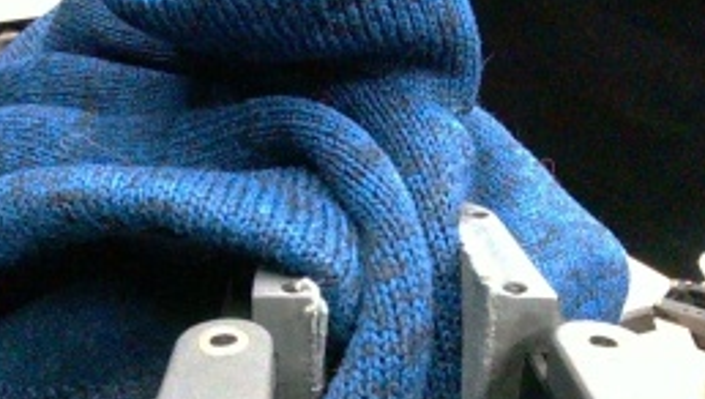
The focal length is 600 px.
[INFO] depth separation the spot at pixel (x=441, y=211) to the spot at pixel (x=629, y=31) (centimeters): 111
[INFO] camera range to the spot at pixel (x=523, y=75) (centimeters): 140
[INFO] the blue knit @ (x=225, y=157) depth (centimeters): 10
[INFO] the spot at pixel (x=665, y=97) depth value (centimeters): 119
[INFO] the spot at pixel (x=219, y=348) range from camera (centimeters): 7
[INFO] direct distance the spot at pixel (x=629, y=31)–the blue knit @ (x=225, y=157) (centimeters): 128
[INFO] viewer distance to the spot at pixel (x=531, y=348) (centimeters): 8
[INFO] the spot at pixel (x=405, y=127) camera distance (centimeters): 10
